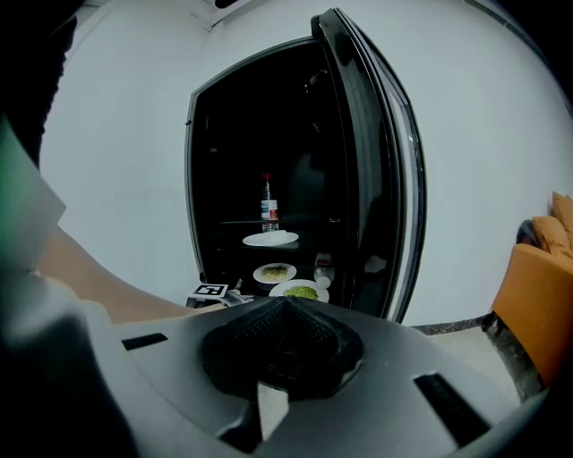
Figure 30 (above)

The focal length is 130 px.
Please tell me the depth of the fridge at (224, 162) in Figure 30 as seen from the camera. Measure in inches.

roughly 13.6 inches

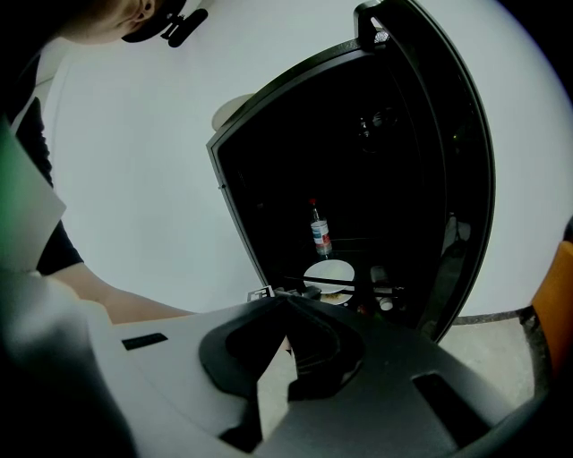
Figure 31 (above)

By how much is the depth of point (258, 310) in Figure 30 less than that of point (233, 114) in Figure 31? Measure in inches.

4.3 inches

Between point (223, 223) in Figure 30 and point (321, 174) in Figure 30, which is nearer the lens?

point (223, 223) in Figure 30

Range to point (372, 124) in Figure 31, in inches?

roughly 5.4 inches

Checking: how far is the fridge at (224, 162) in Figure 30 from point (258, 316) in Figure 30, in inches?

roughly 15.9 inches

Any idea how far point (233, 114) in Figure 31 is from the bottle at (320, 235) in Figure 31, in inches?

roughly 17.0 inches

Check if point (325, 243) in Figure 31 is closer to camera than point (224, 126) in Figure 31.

no

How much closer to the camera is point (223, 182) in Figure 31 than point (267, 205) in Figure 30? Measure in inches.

8.3 inches

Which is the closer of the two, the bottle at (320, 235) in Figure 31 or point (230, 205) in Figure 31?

point (230, 205) in Figure 31

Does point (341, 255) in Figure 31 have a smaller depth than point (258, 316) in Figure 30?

no

